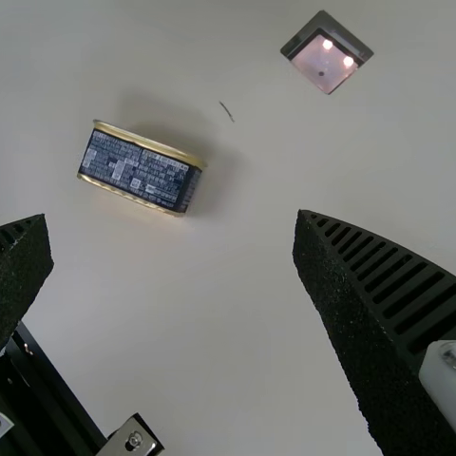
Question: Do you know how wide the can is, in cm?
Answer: 4.9 centimeters

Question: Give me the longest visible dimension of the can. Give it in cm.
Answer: 9.4 centimeters

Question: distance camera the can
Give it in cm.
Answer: 29.5 centimeters

